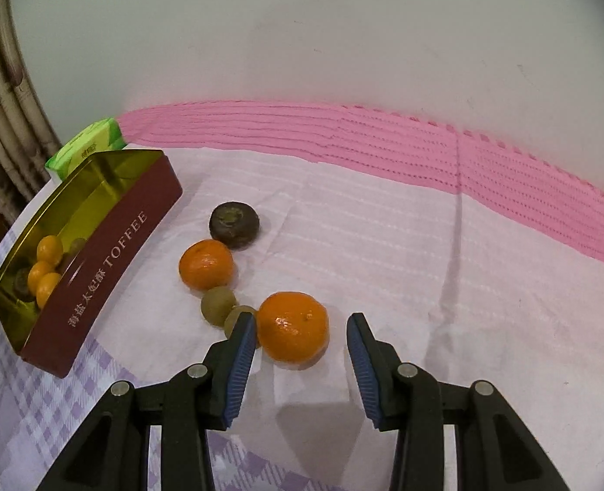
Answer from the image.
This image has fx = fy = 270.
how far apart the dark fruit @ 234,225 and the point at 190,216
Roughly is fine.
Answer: 67 millimetres
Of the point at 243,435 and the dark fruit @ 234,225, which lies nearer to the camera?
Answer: the point at 243,435
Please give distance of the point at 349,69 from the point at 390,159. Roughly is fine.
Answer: 153 millimetres
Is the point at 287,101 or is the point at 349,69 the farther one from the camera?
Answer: the point at 287,101
